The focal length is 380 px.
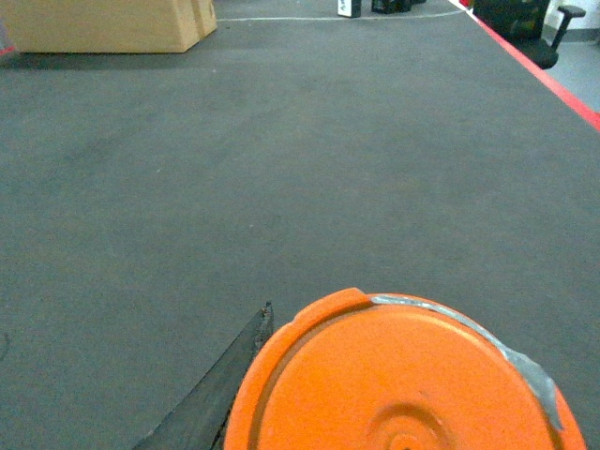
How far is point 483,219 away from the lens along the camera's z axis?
1.351ft

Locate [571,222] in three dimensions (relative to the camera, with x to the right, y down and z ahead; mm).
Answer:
(285, -13, 404)

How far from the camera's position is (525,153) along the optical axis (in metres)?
0.522

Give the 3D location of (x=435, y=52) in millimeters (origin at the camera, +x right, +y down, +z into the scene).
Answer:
(308, -437, 895)

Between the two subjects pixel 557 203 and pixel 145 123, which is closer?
pixel 557 203

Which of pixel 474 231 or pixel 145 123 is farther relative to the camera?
pixel 145 123

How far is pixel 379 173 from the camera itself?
1.607 feet

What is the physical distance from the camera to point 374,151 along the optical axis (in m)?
0.538

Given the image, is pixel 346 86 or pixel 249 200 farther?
pixel 346 86

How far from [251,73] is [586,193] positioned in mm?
657

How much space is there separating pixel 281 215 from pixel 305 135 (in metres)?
0.203

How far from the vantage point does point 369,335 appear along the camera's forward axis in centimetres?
6.9

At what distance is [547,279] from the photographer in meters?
0.342

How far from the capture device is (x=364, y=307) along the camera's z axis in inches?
2.80

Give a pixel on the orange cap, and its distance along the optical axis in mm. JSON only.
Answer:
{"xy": [403, 376], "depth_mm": 66}

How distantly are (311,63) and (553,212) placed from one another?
62.8cm

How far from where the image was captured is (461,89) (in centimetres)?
71.3

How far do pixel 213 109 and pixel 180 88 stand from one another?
0.141 metres
